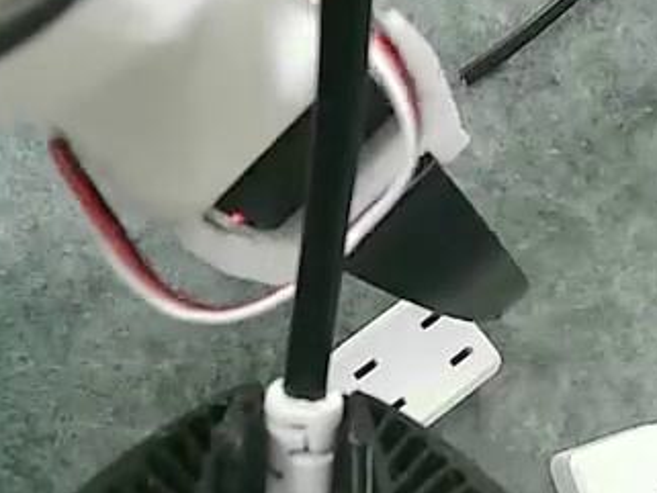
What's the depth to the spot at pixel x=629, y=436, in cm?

23.4 centimeters

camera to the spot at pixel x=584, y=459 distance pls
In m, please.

0.233 meters

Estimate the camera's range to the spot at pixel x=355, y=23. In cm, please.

9.2 centimeters

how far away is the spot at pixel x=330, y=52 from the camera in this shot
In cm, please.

9.3 centimeters

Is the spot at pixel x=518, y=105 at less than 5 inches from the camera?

no

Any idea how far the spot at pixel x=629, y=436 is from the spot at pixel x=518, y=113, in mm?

102 millimeters

